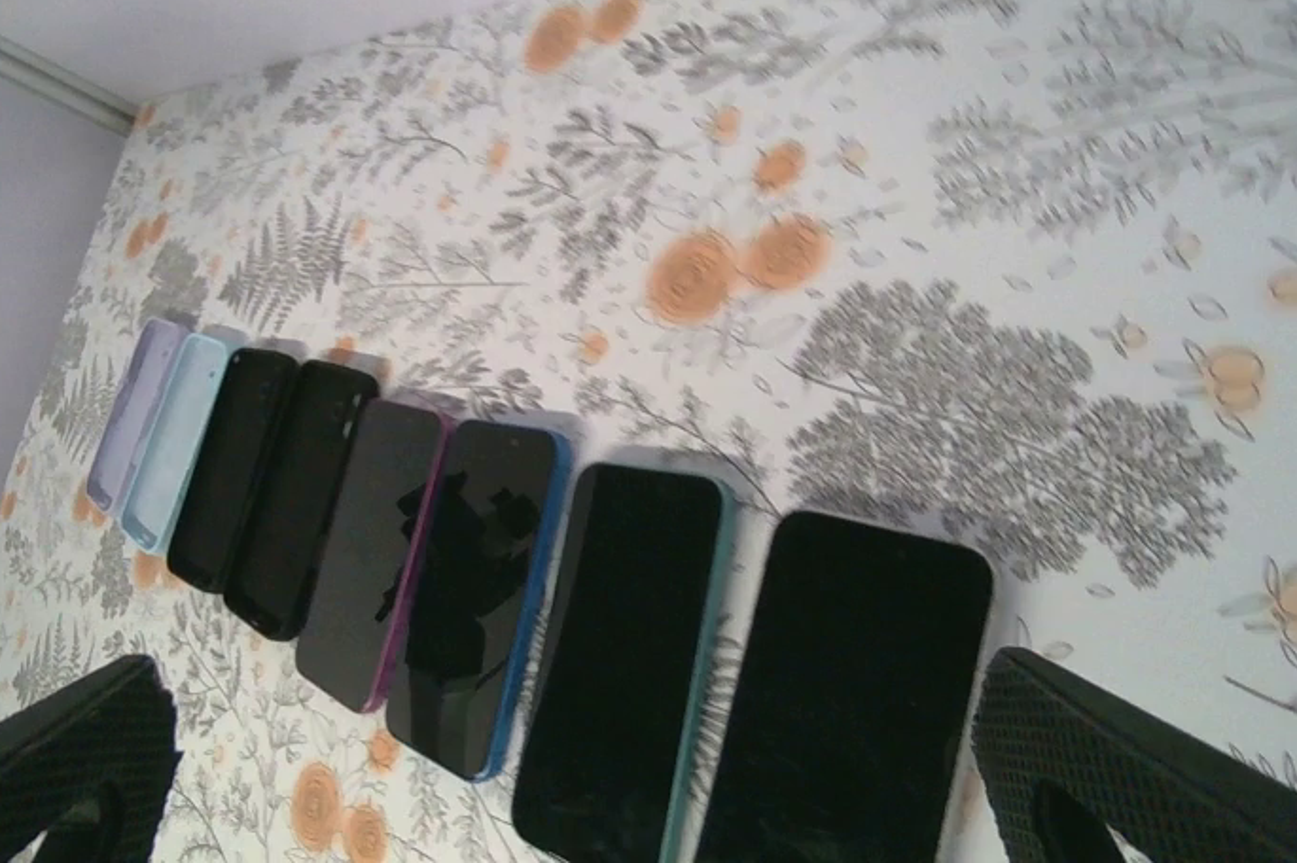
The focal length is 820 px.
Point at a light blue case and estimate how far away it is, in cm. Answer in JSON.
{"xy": [163, 470], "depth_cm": 58.4}
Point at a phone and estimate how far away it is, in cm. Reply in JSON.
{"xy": [604, 767], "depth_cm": 28.8}
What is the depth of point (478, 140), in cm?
44.5
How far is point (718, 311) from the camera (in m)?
0.317
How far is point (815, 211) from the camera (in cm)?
30.1
